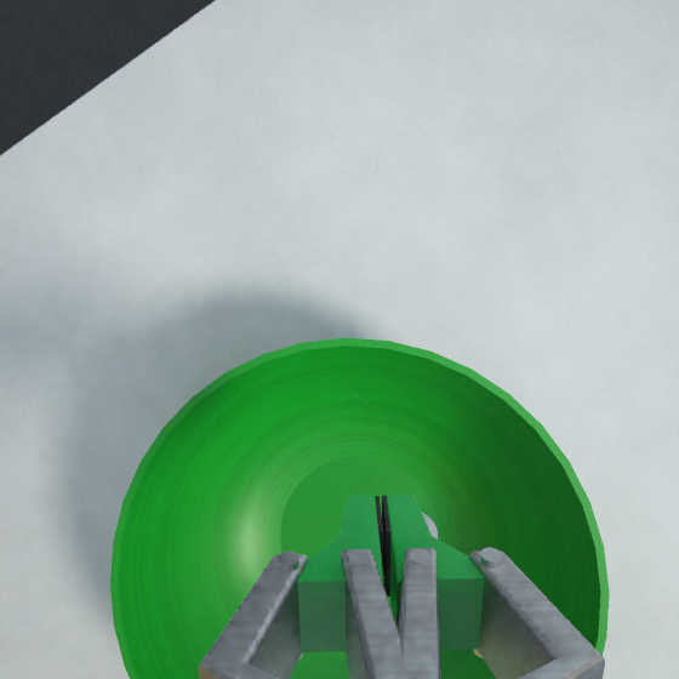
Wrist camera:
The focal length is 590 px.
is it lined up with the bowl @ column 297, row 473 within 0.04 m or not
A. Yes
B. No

B

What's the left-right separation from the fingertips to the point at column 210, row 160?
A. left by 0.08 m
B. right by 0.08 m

A

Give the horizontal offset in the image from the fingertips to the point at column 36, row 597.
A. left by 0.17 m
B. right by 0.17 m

A

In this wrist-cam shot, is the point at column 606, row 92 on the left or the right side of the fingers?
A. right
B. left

A

